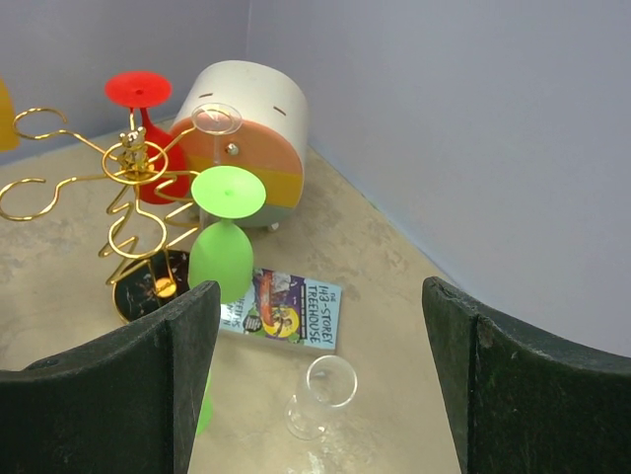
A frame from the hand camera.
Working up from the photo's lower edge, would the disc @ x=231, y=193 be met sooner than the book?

no

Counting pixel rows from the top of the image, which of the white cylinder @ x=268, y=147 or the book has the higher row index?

the book

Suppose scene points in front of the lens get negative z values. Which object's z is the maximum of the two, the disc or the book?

the disc

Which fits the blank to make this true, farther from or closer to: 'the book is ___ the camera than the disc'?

farther from

